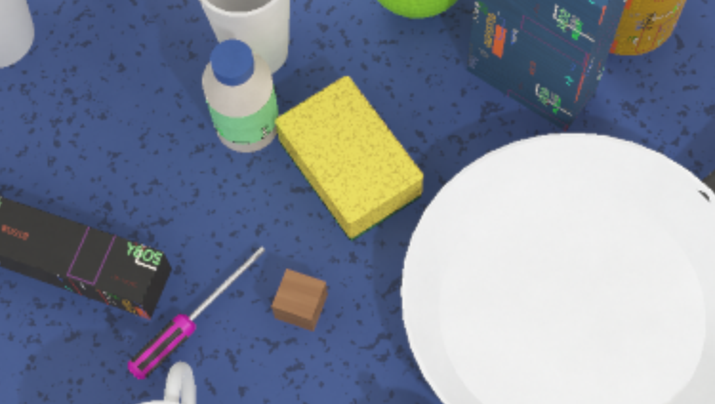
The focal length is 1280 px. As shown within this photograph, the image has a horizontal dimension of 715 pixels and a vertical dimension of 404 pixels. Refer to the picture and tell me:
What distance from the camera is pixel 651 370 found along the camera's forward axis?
90.0 cm

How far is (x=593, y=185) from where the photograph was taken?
0.946 meters

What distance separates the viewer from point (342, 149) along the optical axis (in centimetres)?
92.7

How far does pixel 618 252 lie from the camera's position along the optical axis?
0.932m

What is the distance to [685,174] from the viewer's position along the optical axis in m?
0.909

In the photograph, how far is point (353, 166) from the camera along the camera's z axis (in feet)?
3.026

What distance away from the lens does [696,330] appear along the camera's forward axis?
909 mm

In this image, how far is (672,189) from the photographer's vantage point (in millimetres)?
921
